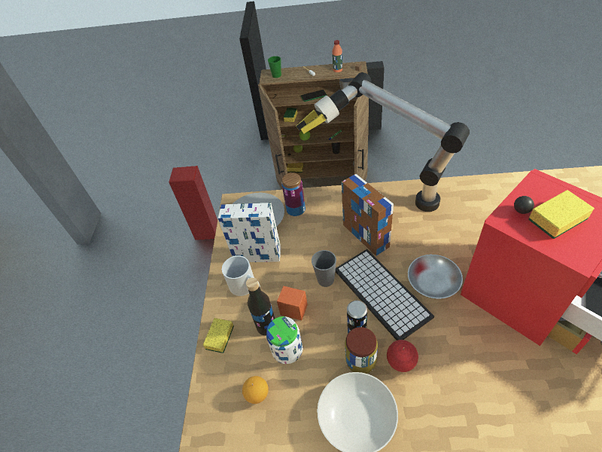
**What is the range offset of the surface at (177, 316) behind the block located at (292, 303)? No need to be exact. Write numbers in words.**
one hundred twenty centimetres

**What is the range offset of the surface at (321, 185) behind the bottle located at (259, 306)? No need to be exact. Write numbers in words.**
one hundred eighty-five centimetres

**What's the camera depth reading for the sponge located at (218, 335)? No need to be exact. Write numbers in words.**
one hundred twenty-two centimetres

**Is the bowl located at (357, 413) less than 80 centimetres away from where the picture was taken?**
no

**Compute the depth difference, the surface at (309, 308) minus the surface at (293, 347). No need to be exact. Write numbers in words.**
seventeen centimetres

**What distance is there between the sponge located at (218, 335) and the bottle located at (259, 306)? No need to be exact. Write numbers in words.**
nineteen centimetres

